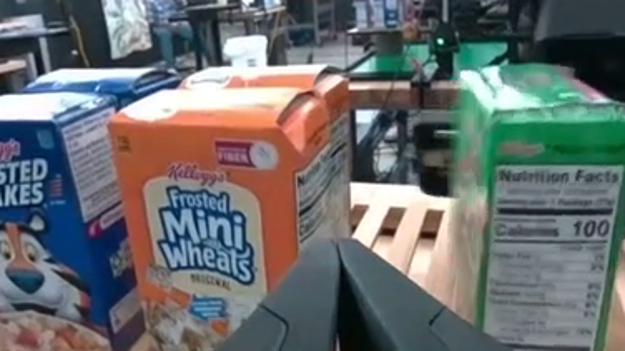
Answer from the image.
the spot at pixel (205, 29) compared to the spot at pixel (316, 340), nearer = the spot at pixel (316, 340)
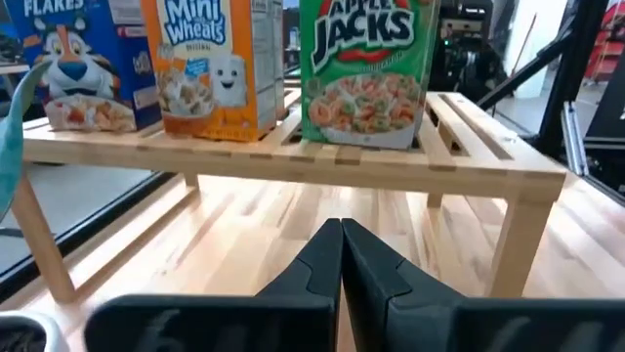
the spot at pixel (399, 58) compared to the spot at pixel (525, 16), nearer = the spot at pixel (399, 58)
